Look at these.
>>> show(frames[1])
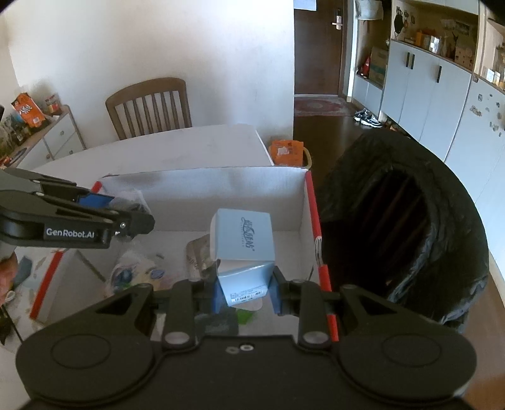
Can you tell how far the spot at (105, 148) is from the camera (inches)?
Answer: 22.4
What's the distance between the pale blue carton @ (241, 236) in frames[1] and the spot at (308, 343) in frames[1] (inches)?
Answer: 2.5
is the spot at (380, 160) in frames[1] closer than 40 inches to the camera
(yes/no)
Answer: Yes.
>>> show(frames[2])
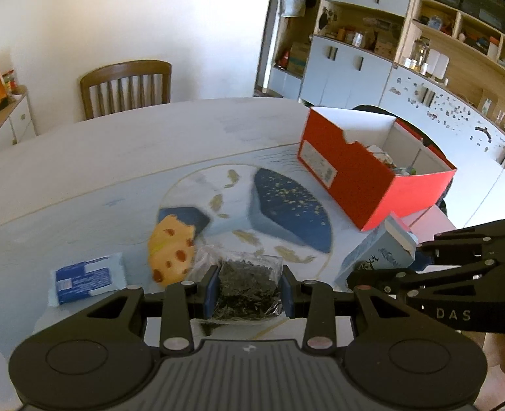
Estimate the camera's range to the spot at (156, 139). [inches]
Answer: 18.1
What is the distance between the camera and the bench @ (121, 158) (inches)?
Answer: 15.7
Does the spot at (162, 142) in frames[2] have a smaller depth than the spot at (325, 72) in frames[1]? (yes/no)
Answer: Yes.
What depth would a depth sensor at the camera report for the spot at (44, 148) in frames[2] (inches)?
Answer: 15.6
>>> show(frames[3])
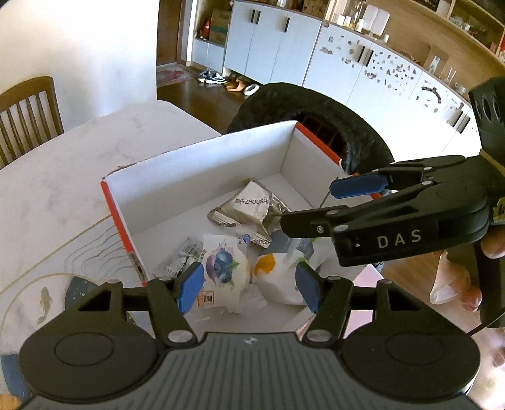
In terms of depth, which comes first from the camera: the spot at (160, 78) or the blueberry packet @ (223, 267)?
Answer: blueberry packet @ (223, 267)
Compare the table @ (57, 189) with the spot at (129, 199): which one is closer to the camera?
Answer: spot at (129, 199)
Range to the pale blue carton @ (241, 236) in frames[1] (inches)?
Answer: 4.4
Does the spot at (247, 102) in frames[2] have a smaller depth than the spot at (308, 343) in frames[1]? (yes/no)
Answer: No.
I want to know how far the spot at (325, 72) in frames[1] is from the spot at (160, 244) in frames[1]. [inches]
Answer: 118.2
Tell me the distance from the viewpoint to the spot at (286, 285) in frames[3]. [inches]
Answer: 10.0
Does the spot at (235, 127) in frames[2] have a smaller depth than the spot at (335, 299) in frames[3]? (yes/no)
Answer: No.
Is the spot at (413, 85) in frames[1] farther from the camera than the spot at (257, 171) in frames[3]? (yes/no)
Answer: Yes.
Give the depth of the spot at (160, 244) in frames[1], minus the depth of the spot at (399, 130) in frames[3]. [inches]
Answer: -42.4
